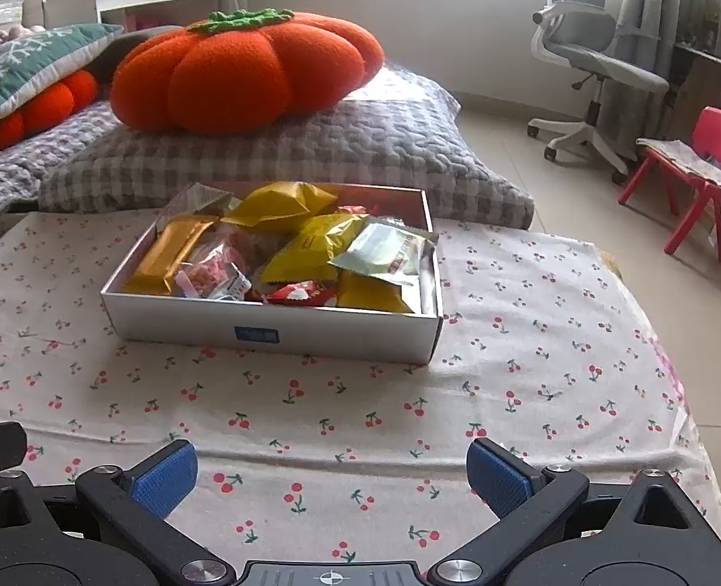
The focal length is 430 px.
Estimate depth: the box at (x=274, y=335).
Approximately 0.302 meters

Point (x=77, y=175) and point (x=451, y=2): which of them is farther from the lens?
Point (x=451, y=2)

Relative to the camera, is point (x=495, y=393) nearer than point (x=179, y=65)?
Yes

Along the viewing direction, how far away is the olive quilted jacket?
Not in this picture

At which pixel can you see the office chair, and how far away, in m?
(x=589, y=52), 1.357 meters

